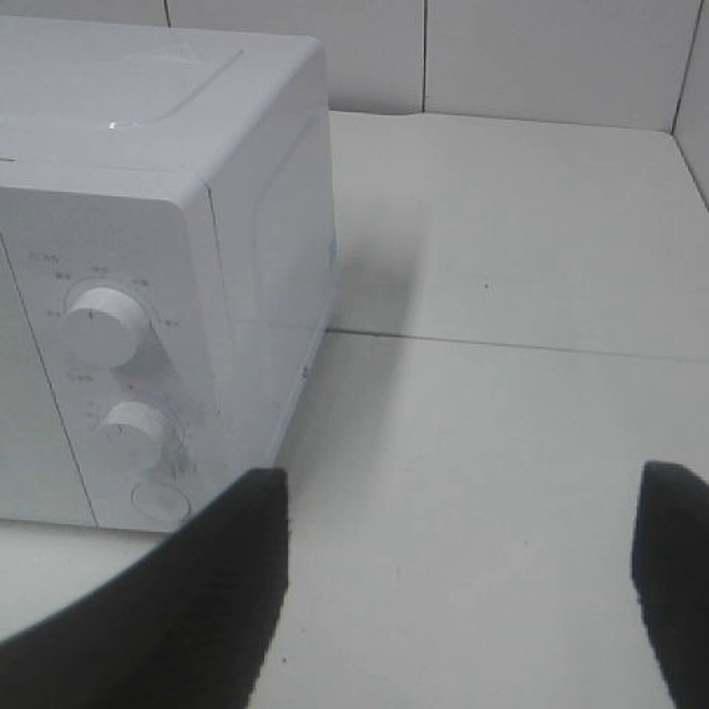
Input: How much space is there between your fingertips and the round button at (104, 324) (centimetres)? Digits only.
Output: 28.9
